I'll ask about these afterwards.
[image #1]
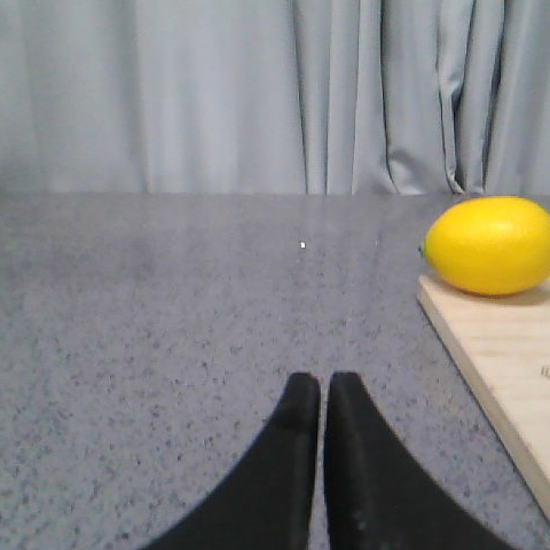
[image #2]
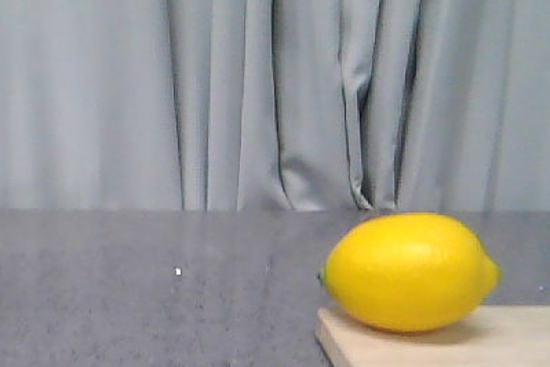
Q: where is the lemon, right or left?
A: Right.
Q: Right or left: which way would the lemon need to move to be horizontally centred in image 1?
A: Left.
